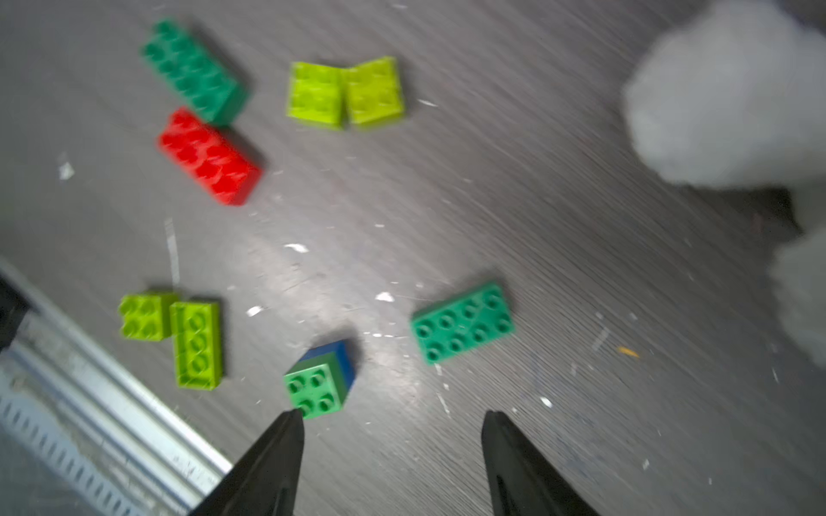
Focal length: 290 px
The lateral correction needed for the lime oblong brick at column 196, row 325 is to the left.
Measured along the approach axis, the fingertips are short of the small green brick at column 469, row 321 by 9.1 cm.
Compared with the fingertips, the small green brick at column 469, row 321 sits off to the side by 4.5 cm right.
